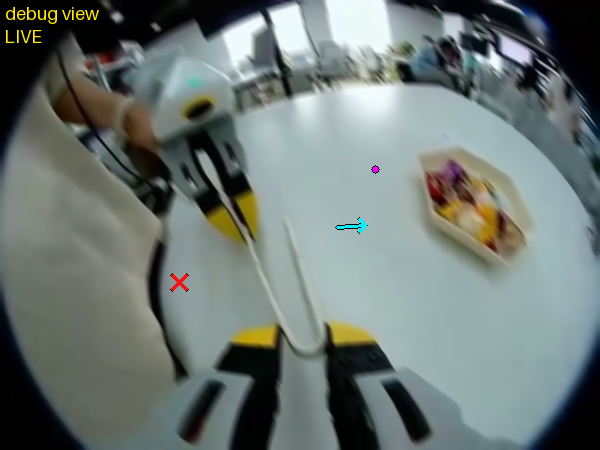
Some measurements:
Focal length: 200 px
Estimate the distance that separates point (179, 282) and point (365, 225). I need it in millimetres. 252 millimetres.
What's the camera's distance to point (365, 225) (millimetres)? 225 millimetres.
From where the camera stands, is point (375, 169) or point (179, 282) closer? Point (179, 282).
